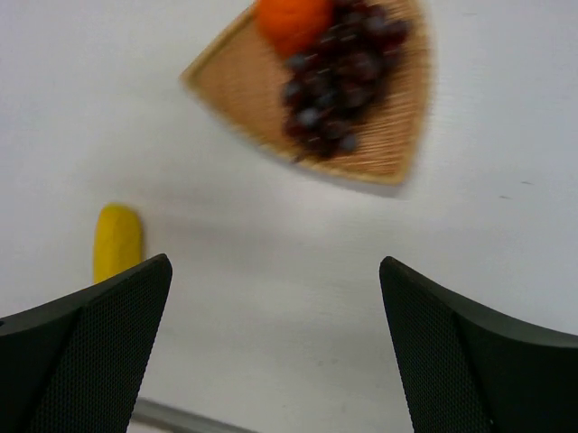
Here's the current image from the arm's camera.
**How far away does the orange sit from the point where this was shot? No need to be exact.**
0.29 metres, roughly.

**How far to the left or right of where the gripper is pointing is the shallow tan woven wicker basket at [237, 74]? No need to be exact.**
Roughly 0.05 metres to the left for the shallow tan woven wicker basket.

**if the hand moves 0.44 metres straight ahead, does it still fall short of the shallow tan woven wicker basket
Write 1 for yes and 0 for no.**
0

